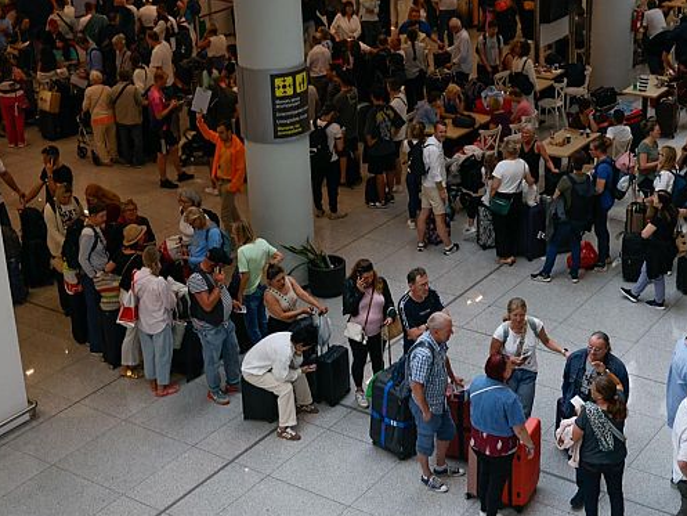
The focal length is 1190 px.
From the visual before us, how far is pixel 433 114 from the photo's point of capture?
1392cm

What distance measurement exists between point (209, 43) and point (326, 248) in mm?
6106

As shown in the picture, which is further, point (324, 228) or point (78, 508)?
point (324, 228)

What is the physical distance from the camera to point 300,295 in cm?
926

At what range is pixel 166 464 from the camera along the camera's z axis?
354 inches

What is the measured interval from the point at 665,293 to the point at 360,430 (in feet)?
12.5

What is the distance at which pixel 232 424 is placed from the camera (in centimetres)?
947

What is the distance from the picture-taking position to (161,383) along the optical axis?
32.6 feet

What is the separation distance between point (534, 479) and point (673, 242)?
3.65 metres

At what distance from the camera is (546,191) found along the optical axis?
1290cm

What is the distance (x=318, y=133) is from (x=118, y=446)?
5.04 metres

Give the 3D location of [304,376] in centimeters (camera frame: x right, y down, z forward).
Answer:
(-30, 93, 935)

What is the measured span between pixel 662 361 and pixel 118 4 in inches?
500

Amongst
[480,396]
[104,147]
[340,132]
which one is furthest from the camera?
[104,147]

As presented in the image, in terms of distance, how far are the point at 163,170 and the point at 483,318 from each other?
5.56m

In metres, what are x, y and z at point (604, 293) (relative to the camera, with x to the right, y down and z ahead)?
(2.54, 0.35, 11.47)

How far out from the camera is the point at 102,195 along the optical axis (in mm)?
10757

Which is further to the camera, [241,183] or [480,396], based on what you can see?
[241,183]

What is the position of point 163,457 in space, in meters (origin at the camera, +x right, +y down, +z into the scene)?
(-1.36, 1.51, 9.08)

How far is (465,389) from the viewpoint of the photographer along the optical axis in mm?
8624

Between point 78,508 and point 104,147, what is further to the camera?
point 104,147

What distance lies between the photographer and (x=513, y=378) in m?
8.41

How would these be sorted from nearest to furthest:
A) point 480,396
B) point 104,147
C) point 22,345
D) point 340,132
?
point 480,396 → point 22,345 → point 340,132 → point 104,147
